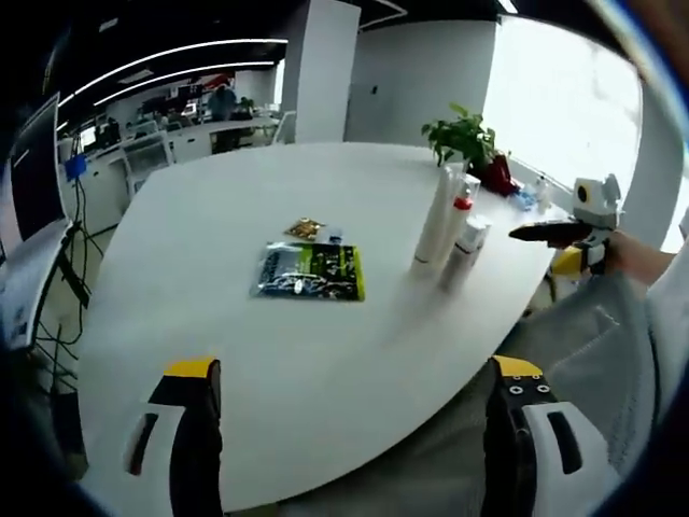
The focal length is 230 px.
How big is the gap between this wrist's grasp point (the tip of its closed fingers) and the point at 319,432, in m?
0.127

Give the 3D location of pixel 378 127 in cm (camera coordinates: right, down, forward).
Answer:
(43.2, -192.7, 295.4)

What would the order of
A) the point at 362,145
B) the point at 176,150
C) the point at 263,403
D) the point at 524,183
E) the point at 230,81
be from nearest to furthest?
the point at 263,403, the point at 362,145, the point at 176,150, the point at 524,183, the point at 230,81

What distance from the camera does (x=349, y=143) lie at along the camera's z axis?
1.224m

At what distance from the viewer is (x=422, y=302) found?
0.320 metres

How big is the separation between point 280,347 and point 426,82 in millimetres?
3125

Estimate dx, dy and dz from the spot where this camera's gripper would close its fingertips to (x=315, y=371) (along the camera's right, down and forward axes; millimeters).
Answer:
(-33, 71, 100)

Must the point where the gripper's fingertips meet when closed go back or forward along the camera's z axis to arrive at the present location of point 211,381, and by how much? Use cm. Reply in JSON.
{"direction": "back", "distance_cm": 5.1}

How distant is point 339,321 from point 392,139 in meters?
3.195

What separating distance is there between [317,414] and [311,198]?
1.556 ft

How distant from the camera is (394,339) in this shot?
0.267m

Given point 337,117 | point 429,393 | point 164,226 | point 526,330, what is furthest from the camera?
point 337,117

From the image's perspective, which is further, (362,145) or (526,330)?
(362,145)

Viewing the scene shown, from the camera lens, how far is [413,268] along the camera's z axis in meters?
0.363

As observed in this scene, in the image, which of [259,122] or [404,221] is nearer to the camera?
[404,221]

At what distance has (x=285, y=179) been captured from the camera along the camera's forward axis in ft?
2.112

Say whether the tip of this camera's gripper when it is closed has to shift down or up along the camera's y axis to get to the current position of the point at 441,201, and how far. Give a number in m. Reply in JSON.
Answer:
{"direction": "up", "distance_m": 0.126}

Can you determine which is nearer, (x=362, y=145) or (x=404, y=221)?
(x=404, y=221)

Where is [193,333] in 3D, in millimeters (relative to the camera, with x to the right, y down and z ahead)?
(-197, 95, 229)

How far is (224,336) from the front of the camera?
0.237 m

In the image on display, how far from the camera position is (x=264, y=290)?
30.2 cm

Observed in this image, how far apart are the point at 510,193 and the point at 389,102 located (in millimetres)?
2588

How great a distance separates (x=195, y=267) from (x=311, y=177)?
46.9 centimetres

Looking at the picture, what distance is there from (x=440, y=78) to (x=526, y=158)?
4.532 feet

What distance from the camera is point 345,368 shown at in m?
0.230

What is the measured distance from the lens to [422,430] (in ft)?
0.593

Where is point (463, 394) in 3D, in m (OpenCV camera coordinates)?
(0.138, 0.164, 0.214)
